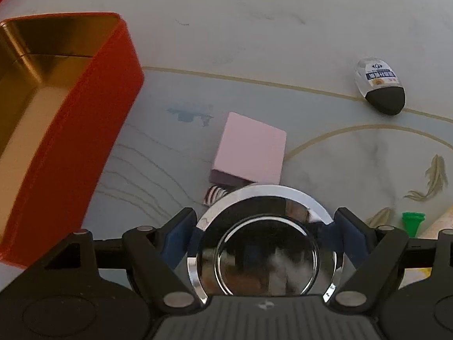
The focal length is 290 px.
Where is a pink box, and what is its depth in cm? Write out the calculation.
Pixel: (251, 151)
Edges: (218, 147), (281, 168)
Span in pixels = sqrt((281 - 218)**2 + (168 - 147)**2) = 66 px
True span ~ 4.2 cm
Distance from the camera = focal length * true span / span in pixels = 290 * 4.2 / 66 = 18.5 cm
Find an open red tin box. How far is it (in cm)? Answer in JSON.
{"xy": [33, 125], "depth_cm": 20.1}
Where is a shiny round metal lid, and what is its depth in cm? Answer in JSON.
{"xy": [266, 253], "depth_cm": 11.7}
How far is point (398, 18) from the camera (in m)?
0.296
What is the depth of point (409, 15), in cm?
30.3
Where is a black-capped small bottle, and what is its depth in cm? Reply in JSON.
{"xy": [379, 85], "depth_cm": 21.8}
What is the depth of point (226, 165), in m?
0.172
